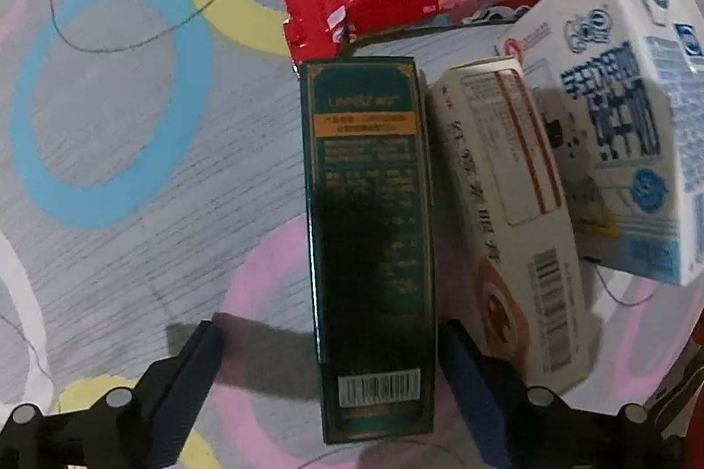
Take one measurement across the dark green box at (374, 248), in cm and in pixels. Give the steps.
Physical size ≈ 3.3 cm
Opposite edges: (309, 252), (433, 246)
Size in the image = √((433 - 309)² + (252 - 246)²) = 124 px
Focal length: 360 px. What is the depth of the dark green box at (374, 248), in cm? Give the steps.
Depth = focal length × physical size / size in the image = 360 × 3.3 / 124 = 9.6 cm
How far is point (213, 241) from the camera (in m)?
0.113
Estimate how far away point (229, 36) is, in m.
0.109
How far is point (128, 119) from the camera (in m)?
0.109
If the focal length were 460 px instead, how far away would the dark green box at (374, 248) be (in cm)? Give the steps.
Depth = focal length × physical size / size in the image = 460 × 3.3 / 124 = 12.2 cm
